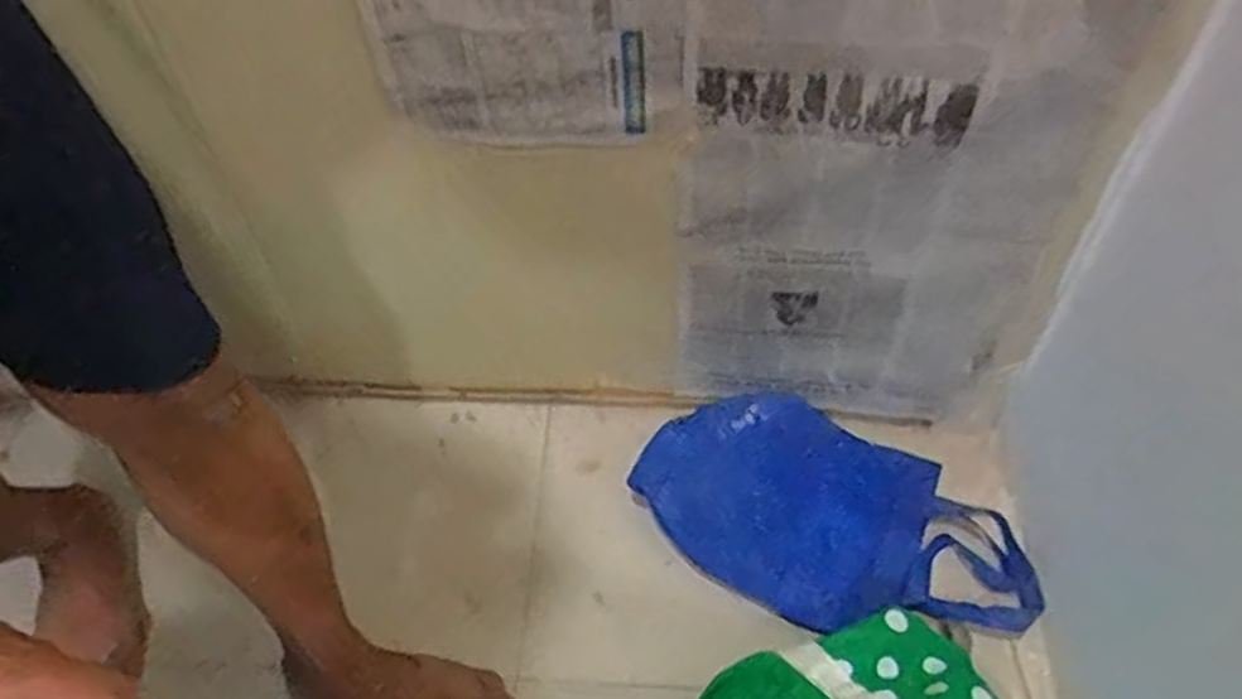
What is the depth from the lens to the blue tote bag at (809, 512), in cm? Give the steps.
Edge pixels: (645, 443), (1030, 627)
Real size across the line of sight ≈ 42.1 cm
Size in the image = √((1030 - 645)² + (627 - 443)²) = 427 px
Focal length ≈ 940 px
Depth = focal length × real size / size in the image = 940 × 42.1 / 427 = 92.7 cm
